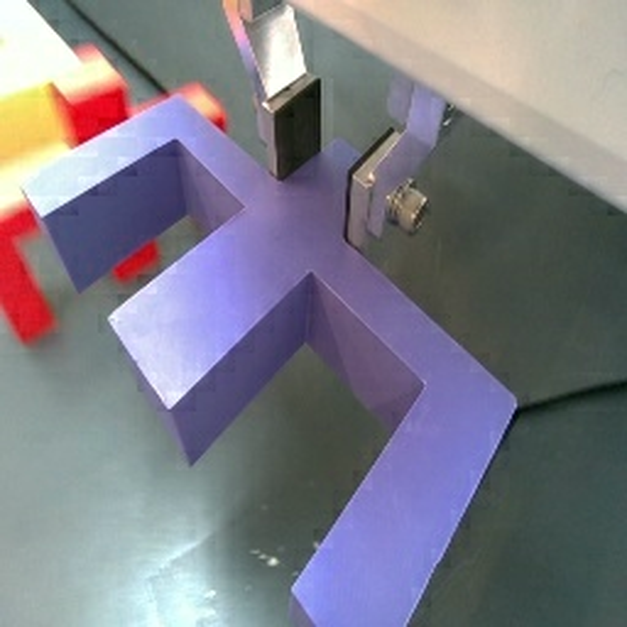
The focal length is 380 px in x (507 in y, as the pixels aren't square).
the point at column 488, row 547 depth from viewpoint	178 millimetres
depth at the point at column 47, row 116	297 millimetres
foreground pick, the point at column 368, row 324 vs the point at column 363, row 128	the point at column 368, row 324
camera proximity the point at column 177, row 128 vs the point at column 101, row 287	the point at column 177, row 128
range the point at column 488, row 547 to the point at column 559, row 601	32 millimetres
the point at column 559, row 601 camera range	149 millimetres
